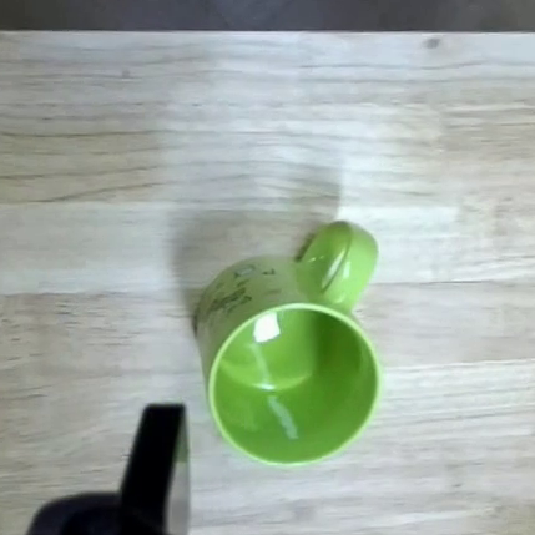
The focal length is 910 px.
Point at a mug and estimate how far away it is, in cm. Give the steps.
Position in the image: (293, 389)
Edge pixels: (284, 258), (289, 465)
Size in the image = √((289 − 284)² + (465 − 258)²) = 207 px
Real size ≈ 11.1 cm
Distance = focal length × real size / size in the image = 910 × 11.1 / 207 = 48.8 cm
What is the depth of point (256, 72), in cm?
48.2
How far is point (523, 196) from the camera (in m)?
0.523
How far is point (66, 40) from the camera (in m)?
0.466
